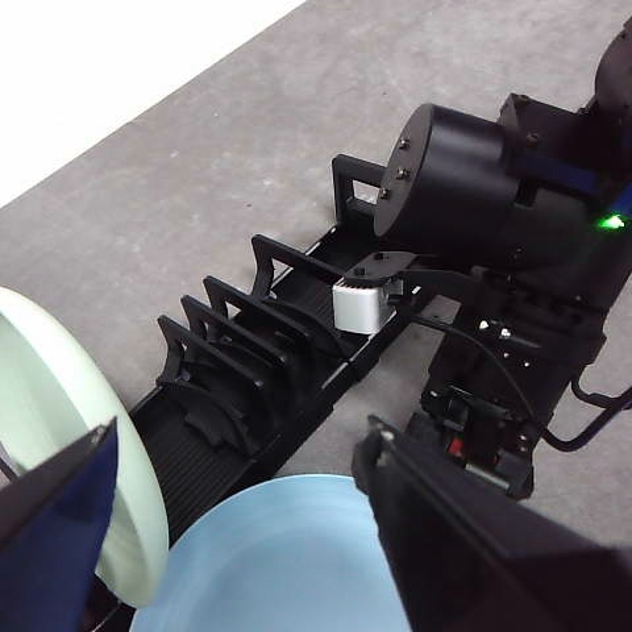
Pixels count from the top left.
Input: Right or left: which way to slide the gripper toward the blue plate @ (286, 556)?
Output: right
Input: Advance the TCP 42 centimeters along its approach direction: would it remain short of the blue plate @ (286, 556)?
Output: No.
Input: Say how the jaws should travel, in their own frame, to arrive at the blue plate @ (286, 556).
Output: Right: 2.8 centimeters, down: 19.8 centimeters, forward: 18.2 centimeters.
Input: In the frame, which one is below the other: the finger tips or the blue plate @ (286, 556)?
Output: The blue plate @ (286, 556).
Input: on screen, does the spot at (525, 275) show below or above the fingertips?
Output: Above.
